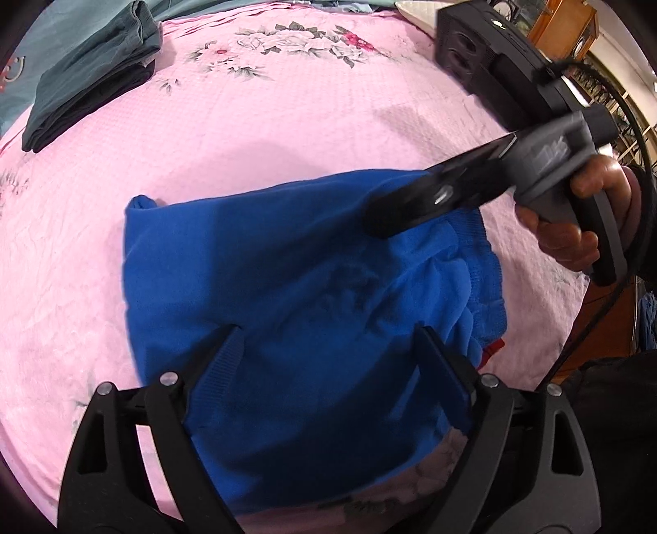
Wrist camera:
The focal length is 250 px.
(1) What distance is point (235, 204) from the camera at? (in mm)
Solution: 106 millimetres.
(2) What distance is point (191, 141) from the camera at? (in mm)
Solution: 174 millimetres.
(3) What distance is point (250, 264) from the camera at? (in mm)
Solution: 102 millimetres.
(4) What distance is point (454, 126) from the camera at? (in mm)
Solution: 260 millimetres.
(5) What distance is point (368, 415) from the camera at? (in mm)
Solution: 98 millimetres.
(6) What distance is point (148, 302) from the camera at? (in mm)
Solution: 94 millimetres.
